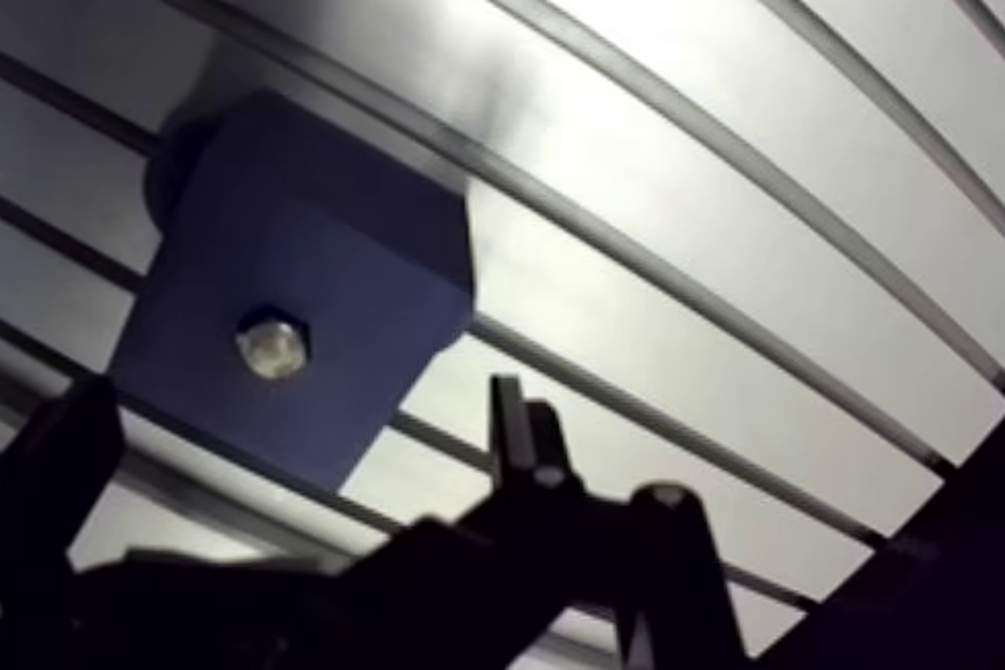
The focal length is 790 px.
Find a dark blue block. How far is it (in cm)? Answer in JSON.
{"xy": [315, 233], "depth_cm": 18.3}
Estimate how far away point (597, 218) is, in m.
0.261
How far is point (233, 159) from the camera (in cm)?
17.7
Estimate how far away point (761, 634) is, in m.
0.360
